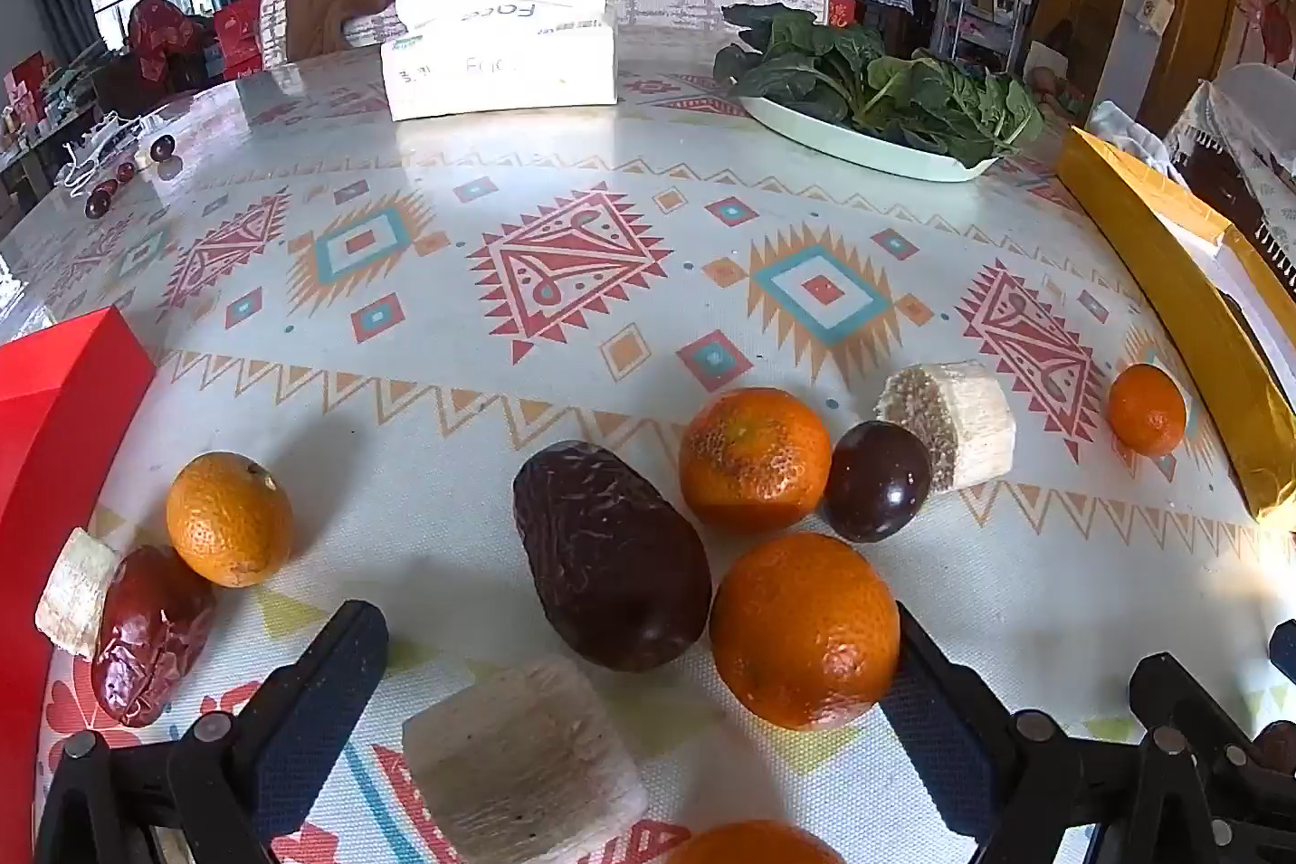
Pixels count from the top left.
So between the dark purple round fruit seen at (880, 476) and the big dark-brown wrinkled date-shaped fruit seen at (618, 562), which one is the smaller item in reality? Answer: the dark purple round fruit
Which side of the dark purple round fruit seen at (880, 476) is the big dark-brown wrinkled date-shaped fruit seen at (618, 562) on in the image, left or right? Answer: left
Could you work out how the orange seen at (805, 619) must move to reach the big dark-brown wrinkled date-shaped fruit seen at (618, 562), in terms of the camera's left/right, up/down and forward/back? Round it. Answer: 3 cm to the left, then 1 cm up, then 1 cm forward
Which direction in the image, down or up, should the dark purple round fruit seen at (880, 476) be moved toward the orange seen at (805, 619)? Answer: down
